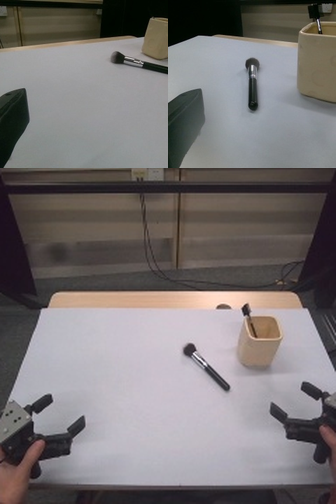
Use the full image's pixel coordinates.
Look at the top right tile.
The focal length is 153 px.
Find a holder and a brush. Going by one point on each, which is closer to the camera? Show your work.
Holder: pixel (329, 59), depth ≈ 20.5 cm
Brush: pixel (252, 83), depth ≈ 29.0 cm
Comparison: 20.5 < 29.0
Closer to the camera: holder
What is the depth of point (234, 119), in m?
0.235
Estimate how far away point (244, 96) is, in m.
0.283
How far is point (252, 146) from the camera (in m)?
0.192
